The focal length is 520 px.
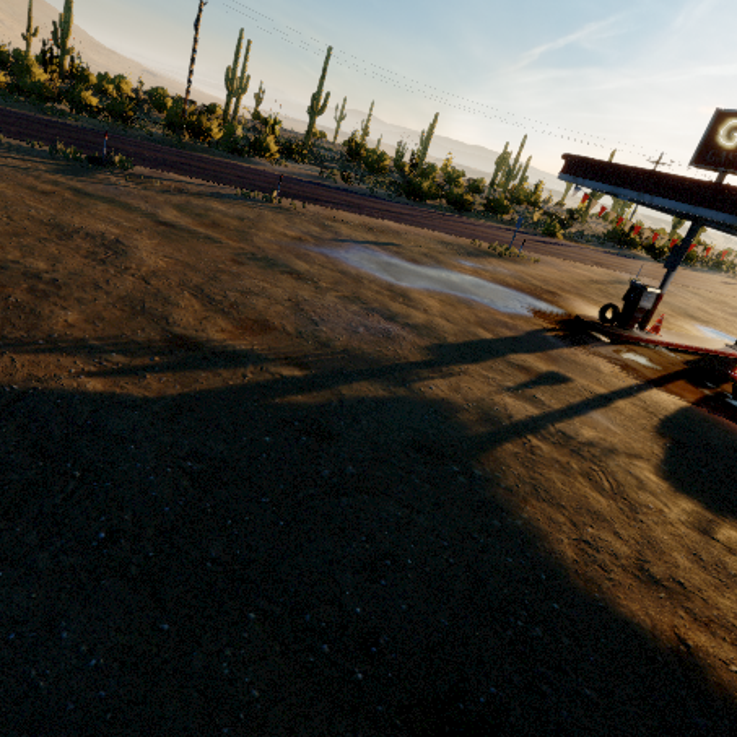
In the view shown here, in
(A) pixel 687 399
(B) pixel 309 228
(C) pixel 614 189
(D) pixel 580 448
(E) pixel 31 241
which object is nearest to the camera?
(D) pixel 580 448

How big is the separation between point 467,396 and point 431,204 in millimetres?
31145

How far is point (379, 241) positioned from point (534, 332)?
7.71m

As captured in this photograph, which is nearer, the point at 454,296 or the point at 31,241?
the point at 31,241

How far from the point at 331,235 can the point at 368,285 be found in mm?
5215

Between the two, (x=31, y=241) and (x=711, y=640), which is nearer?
(x=711, y=640)

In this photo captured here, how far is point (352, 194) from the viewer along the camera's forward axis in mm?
30047

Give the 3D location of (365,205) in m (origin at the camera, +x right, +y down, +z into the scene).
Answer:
(-0.20, -8.57, 26.94)

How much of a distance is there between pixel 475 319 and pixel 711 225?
41.7ft

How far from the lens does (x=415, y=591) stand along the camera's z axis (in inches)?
197

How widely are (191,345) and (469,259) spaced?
52.1 feet

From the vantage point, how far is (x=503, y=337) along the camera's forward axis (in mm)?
13205

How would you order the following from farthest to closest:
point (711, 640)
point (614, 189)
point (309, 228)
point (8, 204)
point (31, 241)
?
1. point (309, 228)
2. point (614, 189)
3. point (8, 204)
4. point (31, 241)
5. point (711, 640)

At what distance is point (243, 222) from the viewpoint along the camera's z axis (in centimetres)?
1644

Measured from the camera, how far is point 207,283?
10.7 meters

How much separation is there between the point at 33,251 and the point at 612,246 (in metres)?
47.5

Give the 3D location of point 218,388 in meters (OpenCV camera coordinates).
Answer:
(-2.12, 0.27, 7.26)

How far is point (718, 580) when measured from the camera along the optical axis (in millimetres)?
6602

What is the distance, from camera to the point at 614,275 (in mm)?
29581

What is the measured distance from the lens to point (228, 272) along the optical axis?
11716 mm

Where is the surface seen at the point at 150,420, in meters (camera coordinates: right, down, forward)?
(-2.61, 0.62, 6.11)

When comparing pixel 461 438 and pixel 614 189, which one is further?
pixel 614 189

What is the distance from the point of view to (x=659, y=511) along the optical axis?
7711mm
